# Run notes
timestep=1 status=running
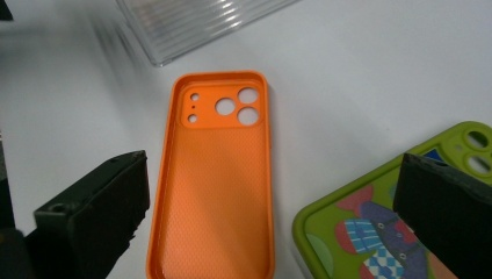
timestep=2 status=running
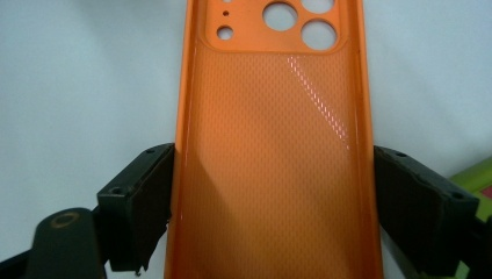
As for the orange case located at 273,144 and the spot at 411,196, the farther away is the orange case located at 273,144.
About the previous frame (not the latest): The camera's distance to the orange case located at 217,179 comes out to 178 mm.
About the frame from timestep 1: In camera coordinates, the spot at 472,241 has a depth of 63 mm.
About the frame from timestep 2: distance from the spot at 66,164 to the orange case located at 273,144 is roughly 86 mm
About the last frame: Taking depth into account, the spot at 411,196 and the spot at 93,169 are 114 mm apart.
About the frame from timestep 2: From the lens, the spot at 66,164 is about 105 mm away.
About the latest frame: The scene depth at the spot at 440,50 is 113 mm.
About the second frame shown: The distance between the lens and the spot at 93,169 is 104 mm.
